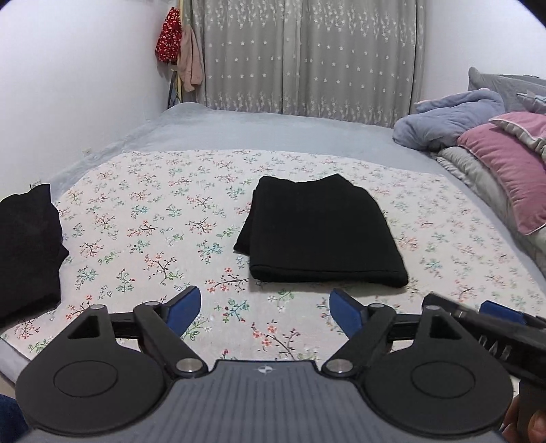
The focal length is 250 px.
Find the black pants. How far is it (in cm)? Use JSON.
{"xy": [317, 235], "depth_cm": 37.7}
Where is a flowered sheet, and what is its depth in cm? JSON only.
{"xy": [143, 217], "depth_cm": 44.8}
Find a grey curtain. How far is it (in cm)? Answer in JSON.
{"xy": [307, 54], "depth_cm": 193.5}
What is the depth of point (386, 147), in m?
0.979
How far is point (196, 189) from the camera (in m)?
0.544
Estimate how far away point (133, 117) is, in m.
1.790
